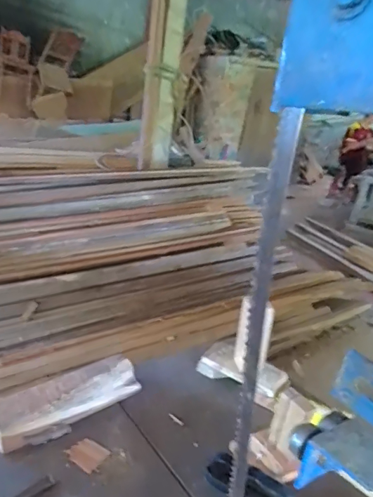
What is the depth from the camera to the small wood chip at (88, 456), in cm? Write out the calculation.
Edges: (74, 444), (100, 464)
True size across the view: about 4.8 cm
Size in pixels = sqrt((100 - 74)^2 + (464 - 444)^2) = 33 px
Focal length: about 410 px
Depth = focal length * true size / size in pixels = 410 * 4.8 / 33 = 59.6 cm
